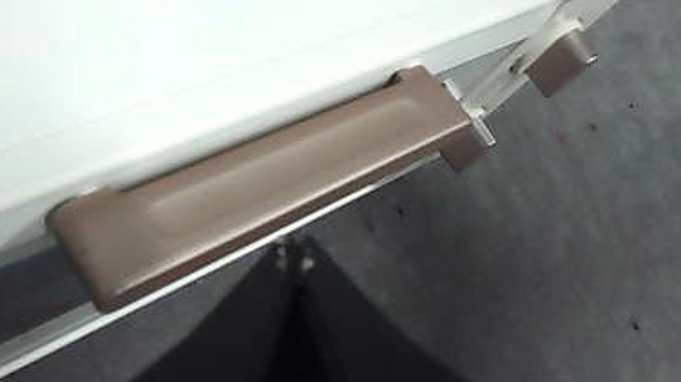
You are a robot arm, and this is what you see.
Q1. Side offset from my fingertips to the bar handle at x=265, y=189? Answer in metres.
A1. left 0.009 meters

Q2. Moving forward 0.2 meters along where it's aimed, does the hand stay short of the bar handle at x=265, y=189?
A: No
B: Yes
A2. A: No

